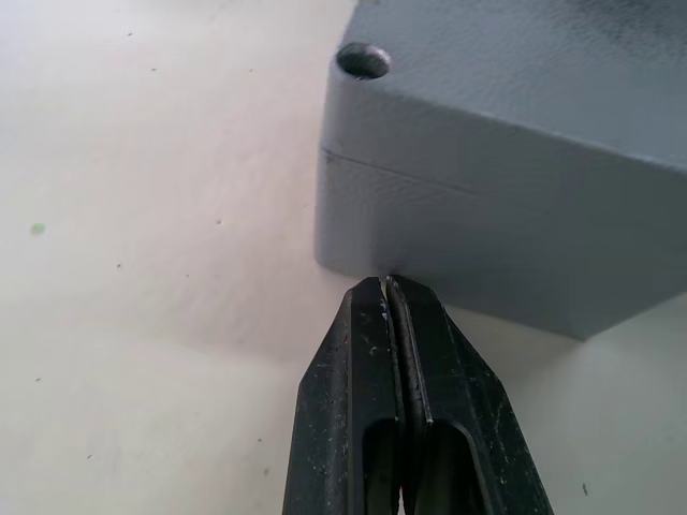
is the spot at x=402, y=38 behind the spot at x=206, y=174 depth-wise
no

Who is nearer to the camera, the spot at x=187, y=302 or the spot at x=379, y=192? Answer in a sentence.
Of the spot at x=187, y=302 and the spot at x=379, y=192, the camera is closer to the spot at x=379, y=192.

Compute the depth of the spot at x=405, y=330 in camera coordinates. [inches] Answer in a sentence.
The distance between the lens and the spot at x=405, y=330 is 2.7 in.

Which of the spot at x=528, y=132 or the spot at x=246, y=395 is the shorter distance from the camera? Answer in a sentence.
Of the spot at x=528, y=132 and the spot at x=246, y=395, the one in front from the camera's view is the spot at x=528, y=132.

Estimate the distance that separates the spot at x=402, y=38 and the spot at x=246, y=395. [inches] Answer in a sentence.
The straight-line distance between the spot at x=402, y=38 and the spot at x=246, y=395 is 3.2 in.

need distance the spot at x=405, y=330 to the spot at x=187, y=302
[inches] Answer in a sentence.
The straight-line distance between the spot at x=405, y=330 and the spot at x=187, y=302 is 2.5 in.

